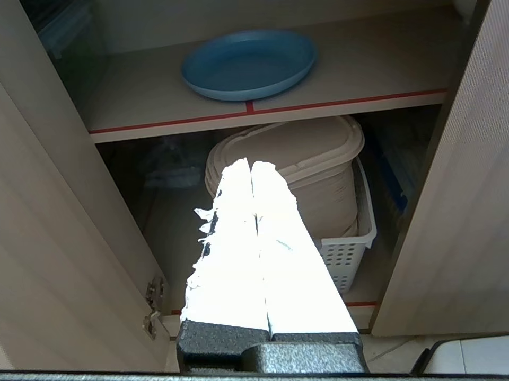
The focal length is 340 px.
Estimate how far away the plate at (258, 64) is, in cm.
48.4
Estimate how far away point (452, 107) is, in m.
0.29
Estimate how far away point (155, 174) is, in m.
1.00
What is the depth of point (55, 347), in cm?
36.7
